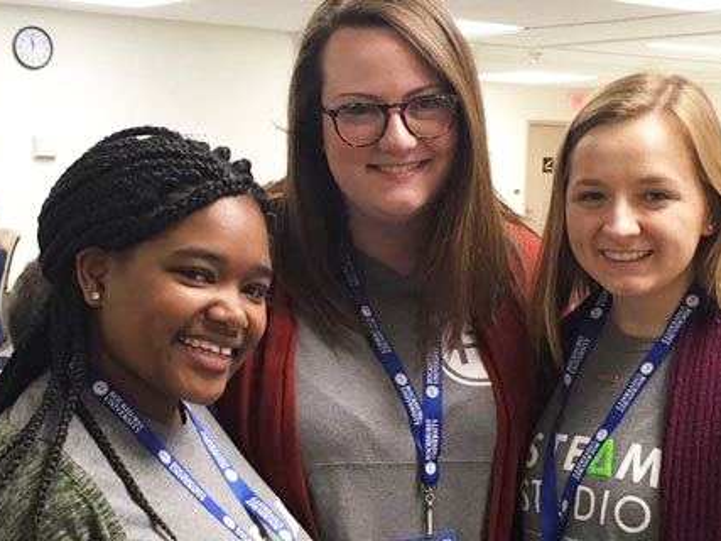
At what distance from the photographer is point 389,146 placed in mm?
1403

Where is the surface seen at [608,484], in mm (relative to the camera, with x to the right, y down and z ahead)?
(278, 239, 1351)

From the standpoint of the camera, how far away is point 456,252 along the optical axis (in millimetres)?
1465

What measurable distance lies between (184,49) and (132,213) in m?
9.58

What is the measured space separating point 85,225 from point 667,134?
0.66m

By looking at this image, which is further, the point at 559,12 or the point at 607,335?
the point at 559,12

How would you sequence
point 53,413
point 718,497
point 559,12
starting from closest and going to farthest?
point 53,413, point 718,497, point 559,12

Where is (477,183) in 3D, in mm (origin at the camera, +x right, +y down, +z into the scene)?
(142, -106, 1472)

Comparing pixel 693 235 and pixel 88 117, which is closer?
pixel 693 235

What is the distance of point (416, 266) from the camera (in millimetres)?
1519

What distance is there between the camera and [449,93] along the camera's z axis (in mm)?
1434

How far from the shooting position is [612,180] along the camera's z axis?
1.37 meters

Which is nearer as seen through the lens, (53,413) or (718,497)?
(53,413)

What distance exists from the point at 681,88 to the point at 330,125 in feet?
1.35

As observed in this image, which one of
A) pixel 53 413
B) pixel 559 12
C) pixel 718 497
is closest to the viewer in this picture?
pixel 53 413

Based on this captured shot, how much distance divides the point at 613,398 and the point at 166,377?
1.88 ft

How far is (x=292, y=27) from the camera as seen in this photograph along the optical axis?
10552 mm

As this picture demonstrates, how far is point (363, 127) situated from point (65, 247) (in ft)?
1.51

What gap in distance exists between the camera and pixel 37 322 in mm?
1139

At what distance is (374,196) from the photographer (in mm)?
1431

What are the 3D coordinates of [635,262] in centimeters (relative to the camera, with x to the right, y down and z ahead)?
(31, -1, 137)

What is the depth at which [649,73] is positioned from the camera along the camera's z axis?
143 centimetres

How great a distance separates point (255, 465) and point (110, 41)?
29.7 feet
